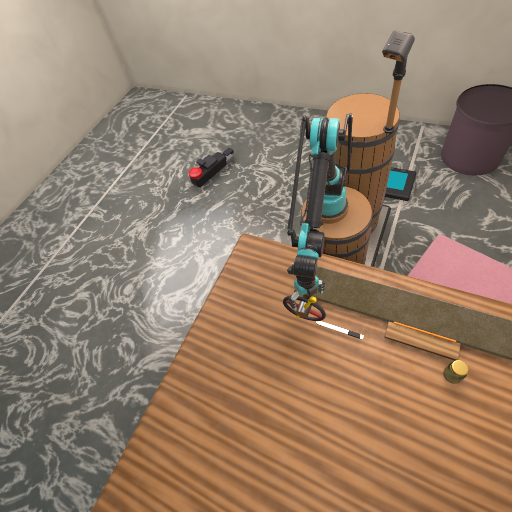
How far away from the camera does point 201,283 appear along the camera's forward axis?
2616 mm

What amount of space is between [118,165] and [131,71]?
4.555 ft

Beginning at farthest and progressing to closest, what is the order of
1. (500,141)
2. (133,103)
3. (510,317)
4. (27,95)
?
(133,103) > (27,95) > (500,141) > (510,317)

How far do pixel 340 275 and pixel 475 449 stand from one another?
80.8cm

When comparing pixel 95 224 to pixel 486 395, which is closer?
pixel 486 395

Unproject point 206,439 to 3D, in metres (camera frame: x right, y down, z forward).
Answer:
(-0.192, 0.712, 1.387)

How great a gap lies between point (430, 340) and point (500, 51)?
92.45 inches

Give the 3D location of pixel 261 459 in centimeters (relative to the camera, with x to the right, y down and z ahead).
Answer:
(2.0, 75.2, 132.2)

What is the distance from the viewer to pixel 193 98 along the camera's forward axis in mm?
3970

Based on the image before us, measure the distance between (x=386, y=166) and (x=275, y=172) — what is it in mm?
1338

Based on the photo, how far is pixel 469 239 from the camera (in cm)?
248.7

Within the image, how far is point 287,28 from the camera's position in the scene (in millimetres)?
3020

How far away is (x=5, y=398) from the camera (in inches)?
92.50

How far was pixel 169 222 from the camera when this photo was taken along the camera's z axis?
2.996 meters

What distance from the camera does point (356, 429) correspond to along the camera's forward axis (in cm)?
132.9

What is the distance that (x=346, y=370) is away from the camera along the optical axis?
57.13 inches

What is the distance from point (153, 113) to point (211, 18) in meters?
1.162

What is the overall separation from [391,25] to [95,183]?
9.356 feet

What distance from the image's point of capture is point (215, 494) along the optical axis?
1282 millimetres

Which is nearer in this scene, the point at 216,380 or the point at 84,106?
the point at 216,380

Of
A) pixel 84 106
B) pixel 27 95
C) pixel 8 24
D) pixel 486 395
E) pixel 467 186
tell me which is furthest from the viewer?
pixel 84 106

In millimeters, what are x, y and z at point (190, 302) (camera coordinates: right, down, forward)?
(-466, 331, 2541)

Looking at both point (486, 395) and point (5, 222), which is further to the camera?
point (5, 222)
